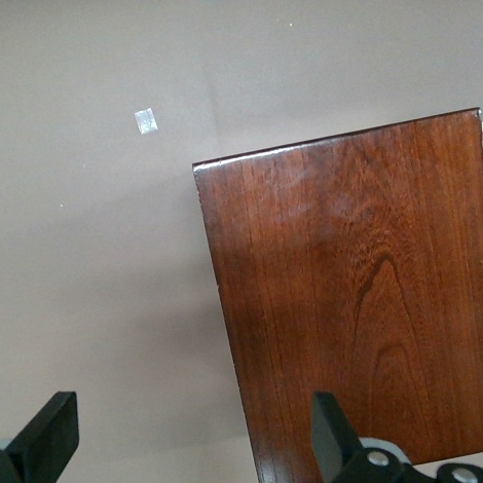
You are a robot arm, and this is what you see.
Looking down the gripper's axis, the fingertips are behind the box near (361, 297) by 21.0 cm.
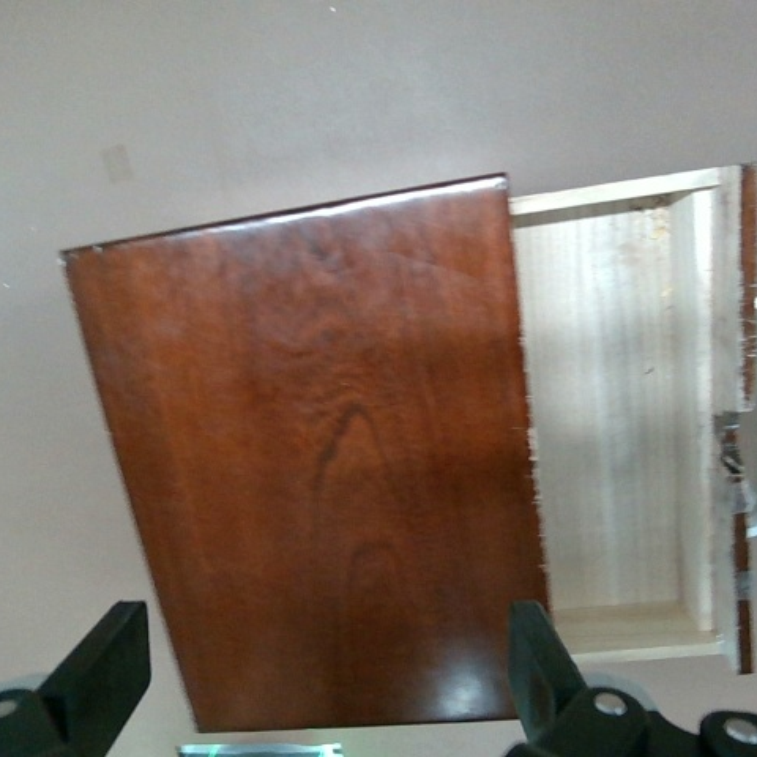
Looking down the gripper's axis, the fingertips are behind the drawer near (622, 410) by 26.6 cm.
